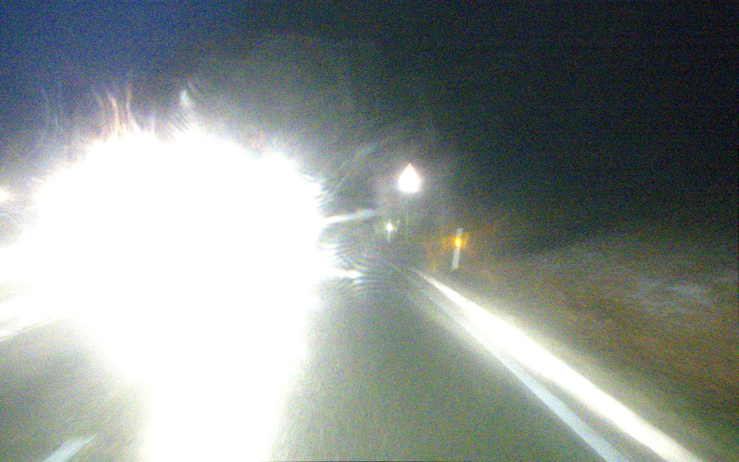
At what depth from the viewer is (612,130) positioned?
5126cm

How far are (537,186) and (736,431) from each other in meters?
45.2

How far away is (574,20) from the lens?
2915cm

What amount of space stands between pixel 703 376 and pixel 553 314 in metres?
6.56

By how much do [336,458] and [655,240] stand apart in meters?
16.3

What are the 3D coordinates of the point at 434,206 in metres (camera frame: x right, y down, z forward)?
(2.71, -0.77, 53.22)

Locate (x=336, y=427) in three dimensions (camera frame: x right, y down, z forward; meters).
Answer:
(-0.22, 1.43, 9.45)

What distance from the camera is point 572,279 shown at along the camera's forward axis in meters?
22.2

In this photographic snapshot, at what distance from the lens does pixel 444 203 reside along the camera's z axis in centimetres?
5315

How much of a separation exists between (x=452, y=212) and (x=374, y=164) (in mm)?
3697

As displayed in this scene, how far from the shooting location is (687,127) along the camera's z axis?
25.1 metres

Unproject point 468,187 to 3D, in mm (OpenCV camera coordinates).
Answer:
(4909, -1864, 63905)

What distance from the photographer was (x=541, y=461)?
27.4ft

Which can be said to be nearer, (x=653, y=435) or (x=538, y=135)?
(x=653, y=435)

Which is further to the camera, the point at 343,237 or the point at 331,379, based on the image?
the point at 343,237

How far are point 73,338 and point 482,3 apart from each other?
22.3 m

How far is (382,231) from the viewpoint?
174 feet

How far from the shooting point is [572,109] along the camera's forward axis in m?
50.2

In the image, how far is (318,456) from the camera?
27.4 ft

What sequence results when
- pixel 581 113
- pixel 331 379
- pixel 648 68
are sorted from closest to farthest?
pixel 331 379 → pixel 648 68 → pixel 581 113

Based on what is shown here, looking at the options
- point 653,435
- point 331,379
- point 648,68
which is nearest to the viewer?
point 653,435

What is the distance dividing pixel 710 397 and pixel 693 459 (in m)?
2.48
